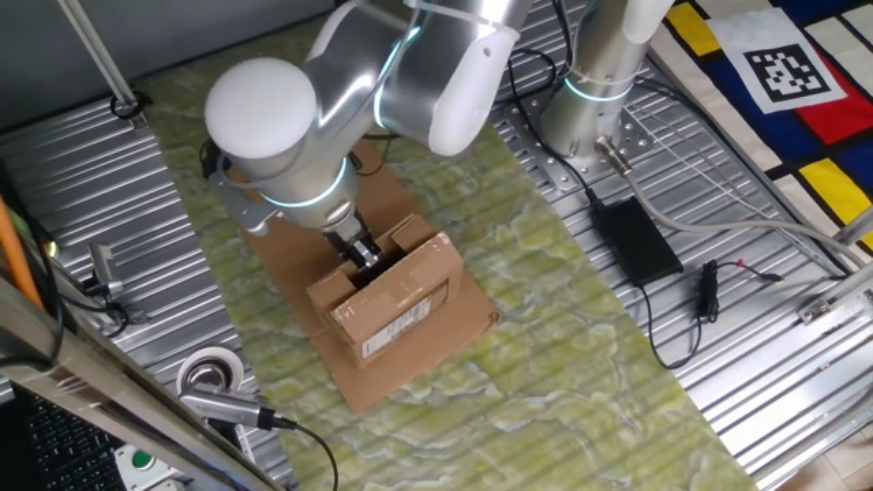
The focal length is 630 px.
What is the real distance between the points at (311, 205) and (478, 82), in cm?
21.2
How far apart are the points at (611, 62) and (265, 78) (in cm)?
67.1
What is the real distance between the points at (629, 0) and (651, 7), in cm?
3.5
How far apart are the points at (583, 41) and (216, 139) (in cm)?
68.8
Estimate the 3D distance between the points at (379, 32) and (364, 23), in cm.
1.7
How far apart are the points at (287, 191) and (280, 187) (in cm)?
1.0
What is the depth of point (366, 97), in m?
0.56
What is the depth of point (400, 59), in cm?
55.5
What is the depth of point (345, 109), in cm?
55.6
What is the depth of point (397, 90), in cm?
55.7
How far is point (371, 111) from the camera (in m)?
0.58
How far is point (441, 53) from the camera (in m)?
0.55
